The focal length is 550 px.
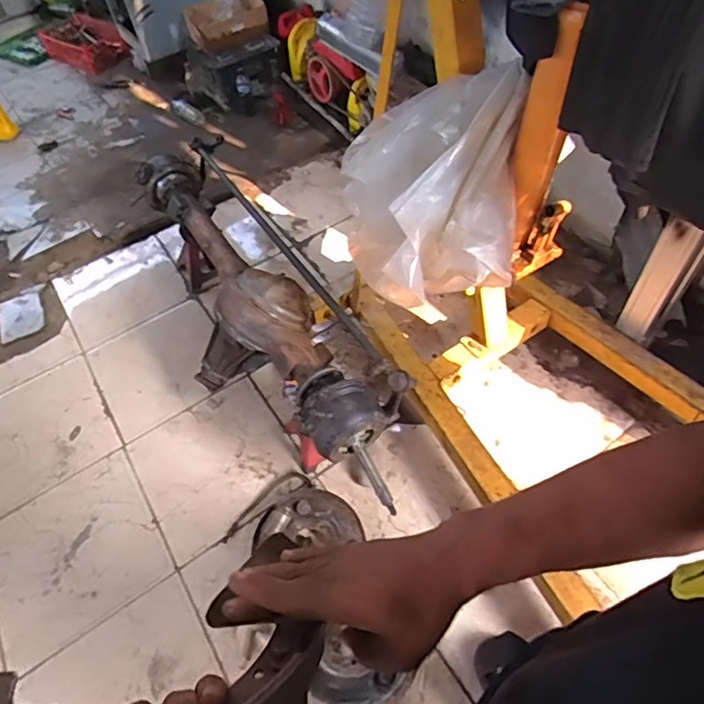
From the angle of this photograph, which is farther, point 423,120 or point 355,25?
point 355,25

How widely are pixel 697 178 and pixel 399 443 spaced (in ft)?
3.391

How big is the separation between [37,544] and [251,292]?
88.4cm

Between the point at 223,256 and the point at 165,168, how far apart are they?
480 mm

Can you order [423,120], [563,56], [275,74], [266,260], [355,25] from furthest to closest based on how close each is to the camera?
[275,74] → [266,260] → [355,25] → [423,120] → [563,56]

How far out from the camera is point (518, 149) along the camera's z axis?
101.1 cm

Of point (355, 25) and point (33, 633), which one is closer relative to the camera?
point (33, 633)

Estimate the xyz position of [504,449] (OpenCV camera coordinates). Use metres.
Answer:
(0.421, 0.265, 1.557)

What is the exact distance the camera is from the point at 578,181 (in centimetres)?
168.3

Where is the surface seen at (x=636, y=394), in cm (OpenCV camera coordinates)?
(79.4, 11.6, 155.4)

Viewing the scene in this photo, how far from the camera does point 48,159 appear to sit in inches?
97.63

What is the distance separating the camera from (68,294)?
202.9cm

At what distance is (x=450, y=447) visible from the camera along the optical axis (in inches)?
55.52

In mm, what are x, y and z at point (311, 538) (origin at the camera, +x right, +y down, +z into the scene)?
(-100, 456, 1412)

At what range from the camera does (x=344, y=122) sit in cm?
234.9

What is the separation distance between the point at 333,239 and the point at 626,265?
40.52 inches

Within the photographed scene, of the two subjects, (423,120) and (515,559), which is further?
(423,120)

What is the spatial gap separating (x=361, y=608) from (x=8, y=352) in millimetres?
1911

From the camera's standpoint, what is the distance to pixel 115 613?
1372mm

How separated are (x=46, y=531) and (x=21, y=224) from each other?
4.404ft

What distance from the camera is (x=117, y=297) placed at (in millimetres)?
1992

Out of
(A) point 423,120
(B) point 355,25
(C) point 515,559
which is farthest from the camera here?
(B) point 355,25

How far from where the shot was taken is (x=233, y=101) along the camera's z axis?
8.485 ft
